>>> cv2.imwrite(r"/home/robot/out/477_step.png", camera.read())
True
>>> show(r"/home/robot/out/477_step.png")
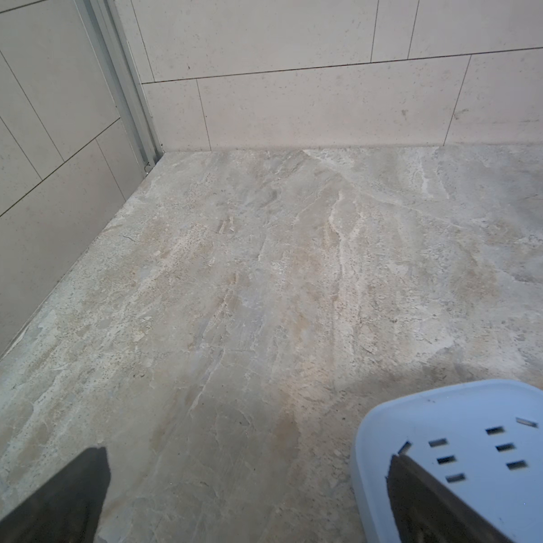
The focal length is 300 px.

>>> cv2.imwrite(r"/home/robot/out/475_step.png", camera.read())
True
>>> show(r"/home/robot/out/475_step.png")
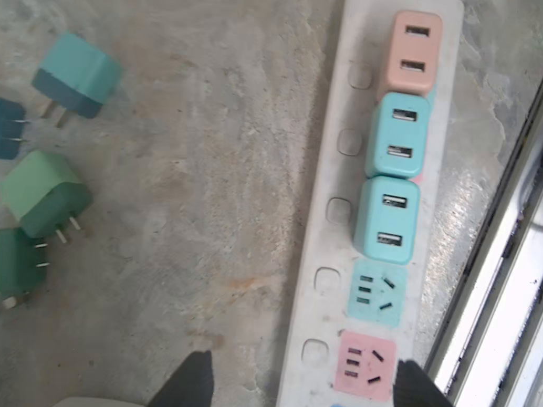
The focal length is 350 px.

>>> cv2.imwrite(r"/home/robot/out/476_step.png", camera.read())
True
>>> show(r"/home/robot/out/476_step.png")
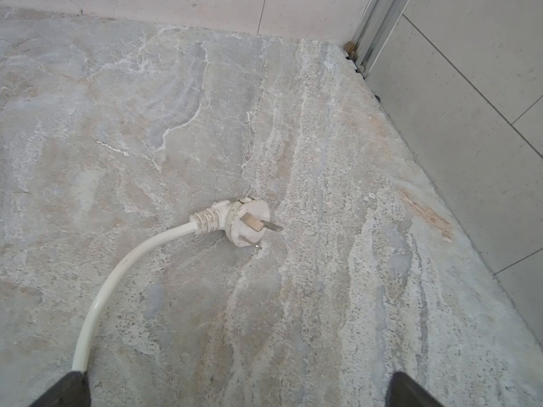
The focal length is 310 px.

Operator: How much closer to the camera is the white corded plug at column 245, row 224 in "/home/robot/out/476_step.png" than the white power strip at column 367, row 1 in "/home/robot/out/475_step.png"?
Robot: 4.0 cm
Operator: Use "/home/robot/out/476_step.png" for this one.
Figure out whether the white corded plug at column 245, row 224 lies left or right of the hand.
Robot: right
